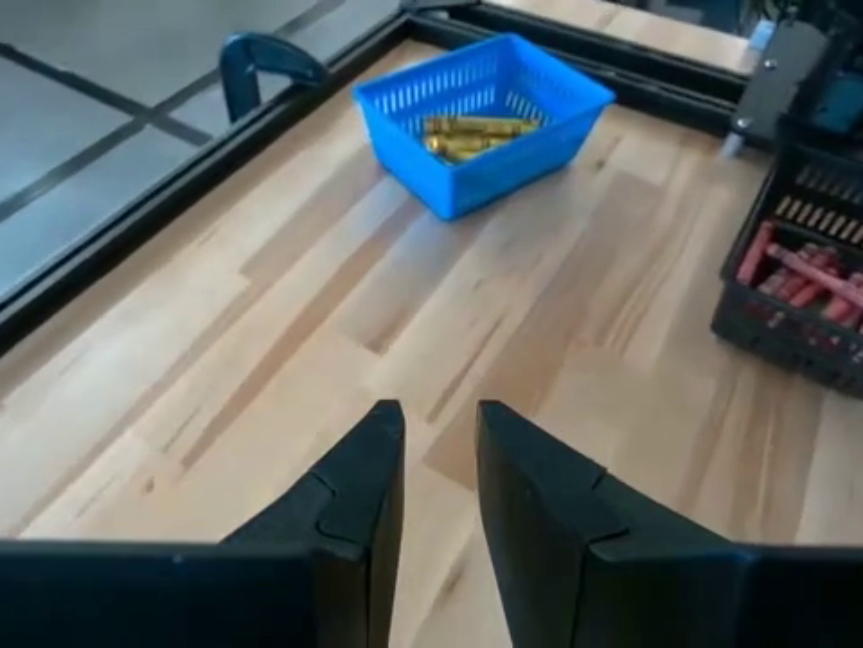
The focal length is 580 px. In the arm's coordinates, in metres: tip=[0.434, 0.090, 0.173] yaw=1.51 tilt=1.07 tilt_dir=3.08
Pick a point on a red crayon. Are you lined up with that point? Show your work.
Red crayon: pixel (862, 299)
Spot straight below the gripper: below the picture
Error right in the picture ~ 0.261 m
Error up in the picture ~ 0.175 m
Picture right, in the arm's axes = (cos(yaw), sin(yaw)) = (cos(1.51), sin(1.51)) = (0.061, 0.998)
Picture up, in the arm's axes = (-sin(yaw), cos(yaw)) = (-0.998, 0.061)
Move = error right * picture right + error up * picture up = 0.261 * (0.061, 0.998) + 0.175 * (-0.998, 0.061) = (-0.159, 0.271) m
Goal = tip + move = (0.434, 0.090) + (-0.159, 0.271) = (0.275, 0.361) m
Length of the move = sqrt((-0.159)**2 + 0.271**2) = 0.314 m
Lined up (within 0.02 m)? 0.314 >= 0.02, so no
